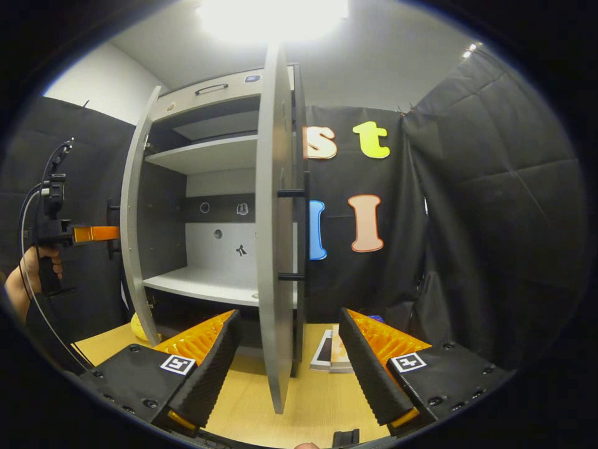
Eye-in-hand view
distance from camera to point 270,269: 16.7 cm.
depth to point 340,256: 94.3 cm.
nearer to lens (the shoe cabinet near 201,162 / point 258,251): Point 258,251.
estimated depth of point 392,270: 90.1 cm.
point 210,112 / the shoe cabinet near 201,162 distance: 19.2 cm.
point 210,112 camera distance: 49.6 cm.
